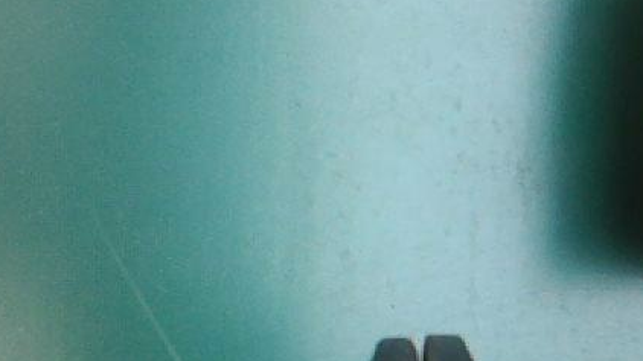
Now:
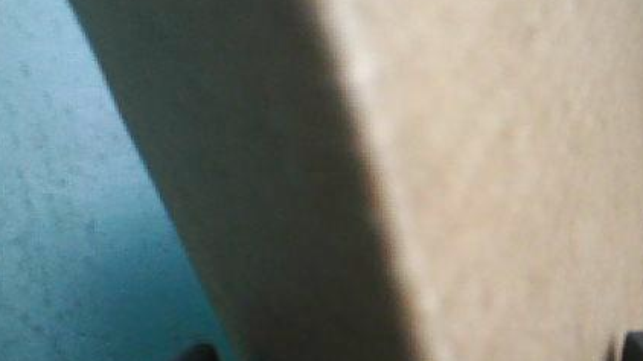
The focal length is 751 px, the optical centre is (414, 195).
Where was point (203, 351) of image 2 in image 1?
on the gripper
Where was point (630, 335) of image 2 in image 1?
on the gripper
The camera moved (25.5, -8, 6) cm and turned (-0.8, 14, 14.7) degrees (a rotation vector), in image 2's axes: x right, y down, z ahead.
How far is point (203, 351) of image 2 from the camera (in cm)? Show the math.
Match in image 1: it moves with the camera, so can't triangulate
Depth ≈ 11.1 cm
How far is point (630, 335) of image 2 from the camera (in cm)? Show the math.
Match in image 1: it moves with the camera, so can't triangulate
Depth ≈ 11.4 cm
